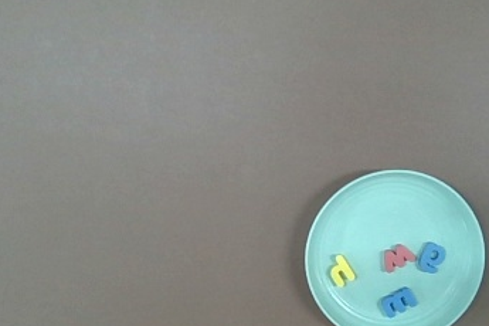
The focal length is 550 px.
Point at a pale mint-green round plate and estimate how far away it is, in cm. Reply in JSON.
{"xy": [386, 209], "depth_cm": 62.3}
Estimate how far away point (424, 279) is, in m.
0.631
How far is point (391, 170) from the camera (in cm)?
59.0
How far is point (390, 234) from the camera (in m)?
0.626
